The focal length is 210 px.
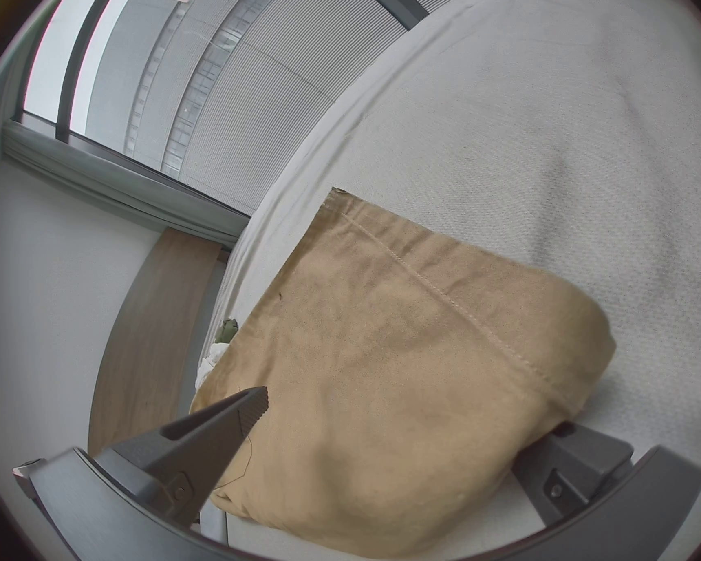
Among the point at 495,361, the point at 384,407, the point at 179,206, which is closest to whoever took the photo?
the point at 495,361

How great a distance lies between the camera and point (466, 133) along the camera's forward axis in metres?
0.114

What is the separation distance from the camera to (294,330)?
0.555 feet

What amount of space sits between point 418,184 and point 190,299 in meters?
1.230

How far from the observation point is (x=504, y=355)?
0.062 m

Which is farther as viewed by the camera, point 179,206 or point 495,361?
point 179,206

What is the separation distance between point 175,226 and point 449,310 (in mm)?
1500

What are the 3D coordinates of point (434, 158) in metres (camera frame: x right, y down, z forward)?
(0.059, -0.088, 0.132)

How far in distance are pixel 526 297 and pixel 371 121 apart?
0.300 metres

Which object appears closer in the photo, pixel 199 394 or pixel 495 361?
pixel 495 361

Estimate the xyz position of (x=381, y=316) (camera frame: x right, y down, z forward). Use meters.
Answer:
(0.017, 0.020, 0.115)

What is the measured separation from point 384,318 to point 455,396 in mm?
55

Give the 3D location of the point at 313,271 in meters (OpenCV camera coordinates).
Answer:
(-0.032, -0.008, 0.182)

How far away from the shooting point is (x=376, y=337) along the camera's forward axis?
112mm

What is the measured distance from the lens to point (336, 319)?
141mm

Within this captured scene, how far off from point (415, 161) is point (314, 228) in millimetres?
111

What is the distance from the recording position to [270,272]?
0.349 meters

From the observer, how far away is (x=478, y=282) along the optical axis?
0.081 m

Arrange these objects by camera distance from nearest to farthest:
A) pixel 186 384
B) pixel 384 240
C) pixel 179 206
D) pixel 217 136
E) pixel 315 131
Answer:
pixel 384 240 → pixel 315 131 → pixel 186 384 → pixel 217 136 → pixel 179 206

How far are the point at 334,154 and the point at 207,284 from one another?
1122 mm

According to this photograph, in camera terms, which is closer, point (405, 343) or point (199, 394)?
point (405, 343)

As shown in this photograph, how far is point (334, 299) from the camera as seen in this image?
151 millimetres

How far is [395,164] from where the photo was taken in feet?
0.551
